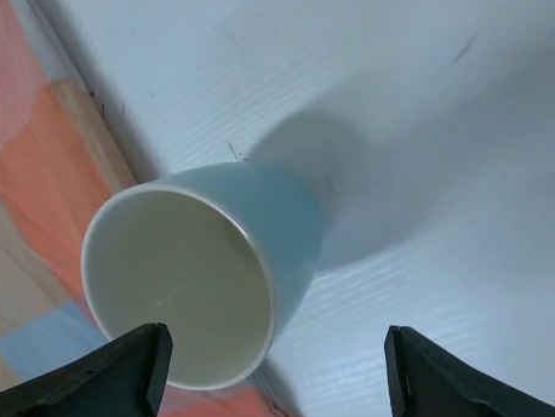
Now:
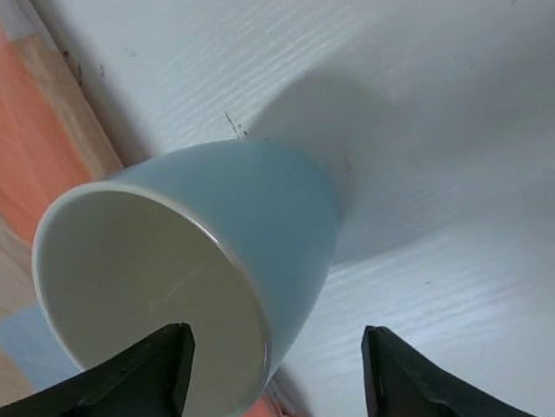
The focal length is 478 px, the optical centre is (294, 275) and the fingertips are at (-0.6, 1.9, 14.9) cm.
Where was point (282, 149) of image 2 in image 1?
[277, 172]
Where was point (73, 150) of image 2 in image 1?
[97, 173]
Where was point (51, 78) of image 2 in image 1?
[82, 113]
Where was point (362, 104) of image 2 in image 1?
[342, 137]
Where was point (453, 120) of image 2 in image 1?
[415, 150]
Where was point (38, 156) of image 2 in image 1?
[64, 179]
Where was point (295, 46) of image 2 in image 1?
[287, 90]
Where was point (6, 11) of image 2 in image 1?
[47, 59]
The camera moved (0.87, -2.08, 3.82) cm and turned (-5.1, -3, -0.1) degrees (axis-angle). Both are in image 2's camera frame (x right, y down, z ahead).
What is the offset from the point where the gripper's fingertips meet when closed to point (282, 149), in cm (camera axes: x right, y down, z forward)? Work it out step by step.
In image 1: (277, 172)
Lens distortion: small
Corrected for the turn = (277, 172) rotated by (5.1, 3, 0.1) degrees = (302, 127)
Parallax in y = 127 - 149 = -22 px
Pixels from centre = 127 - 275 = -148 px
Depth = (focal length × move down - pixels from centre × move ahead) / parallax = (478 × (-2.08) - (-148) × 3.82) / (-22) = (-994.24 - (-565.36)) / (-22) = -428.88 / (-22) = 19.5 cm
Right of the camera = (x - centre x) × depth / focal length = (282 - 294) × 19.5 / 478 = -0.5 cm
Down from the camera = (y - centre y) × depth / focal length = (149 - 275) × 19.5 / 478 = -5.1 cm
Offset = (right, down, depth) - fingertips = (-0.5, -5.1, 19.5) - (-0.6, 1.9, 14.9) = (0.1, -7.0, 4.6) cm
Between the fingers? no
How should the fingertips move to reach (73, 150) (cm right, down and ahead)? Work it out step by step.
In image 1: (97, 173)
Lens distortion: small
Corrected for the turn = (97, 173) rotated by (5.1, 3, 0.1) degrees = (122, 130)
Parallax in x = 122 - 73 = 49 px
Pixels from centre = 122 - 294 = -172 px
Depth = (focal length × move right - pixels from centre × move ahead) / parallax = (478 × 0.87 - (-172) × 3.82) / 49 = (415.86 - (-657.04)) / 49 = 1072.9 / 49 = 21.9 cm
Right of the camera = (x - centre x) × depth / focal length = (73 - 294) × 21.9 / 478 = -10.1 cm
Down from the camera = (y - centre y) × depth / focal length = (150 - 275) × 21.9 / 478 = -5.7 cm
Offset = (right, down, depth) - fingertips = (-10.1, -5.7, 21.9) - (-0.6, 1.9, 14.9) = (-9.5, -7.6, 7.0) cm
Between the fingers? no
